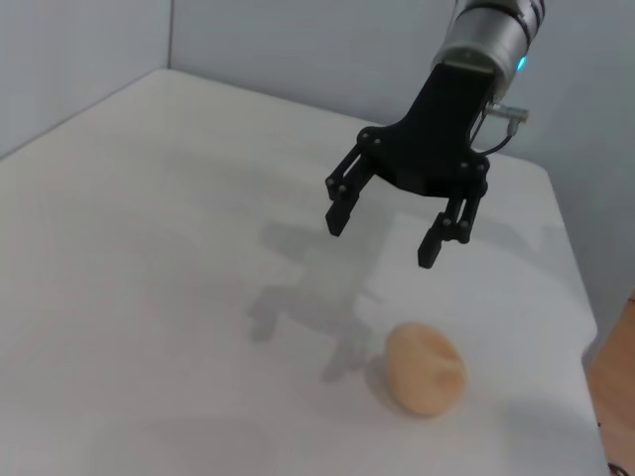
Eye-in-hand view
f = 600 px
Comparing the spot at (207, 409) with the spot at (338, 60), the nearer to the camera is the spot at (207, 409).
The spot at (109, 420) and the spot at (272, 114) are 524 millimeters apart.
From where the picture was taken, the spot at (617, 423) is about 1437 millimeters away.
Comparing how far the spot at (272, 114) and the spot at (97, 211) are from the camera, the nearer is the spot at (97, 211).
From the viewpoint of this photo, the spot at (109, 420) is 345 millimeters away.
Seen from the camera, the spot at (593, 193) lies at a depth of 867 millimeters.
